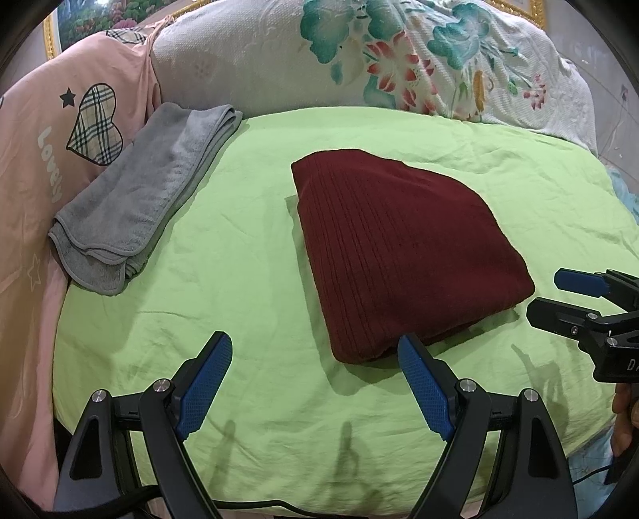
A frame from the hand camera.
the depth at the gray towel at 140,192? approx. 35.3 centimetres
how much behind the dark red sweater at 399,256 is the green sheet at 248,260 approx. 10.1 centimetres
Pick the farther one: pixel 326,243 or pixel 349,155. pixel 349,155
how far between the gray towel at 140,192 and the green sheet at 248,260 approx. 27.6 centimetres
